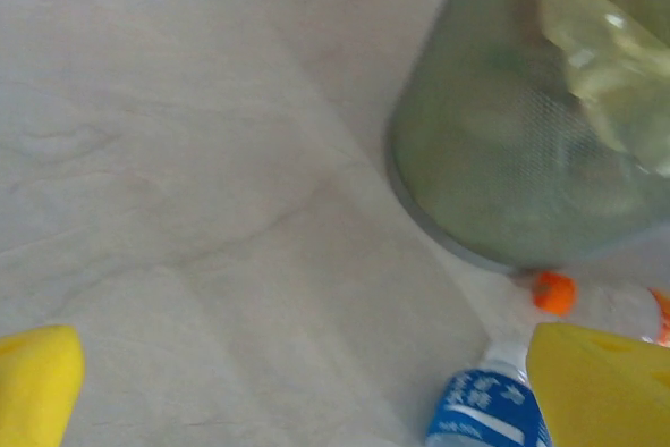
**Of the orange cap at pixel (554,291) and the blue label at pixel (486,407), which would the gripper's fingertips have to travel a shorter distance to reach?**
the blue label

**From the camera's view, is my hand to the left of the white cap at pixel (509,353)?**
yes

**Moving forward 30 cm, would the gripper's fingertips stop short of the white cap at pixel (509,353)?**
no

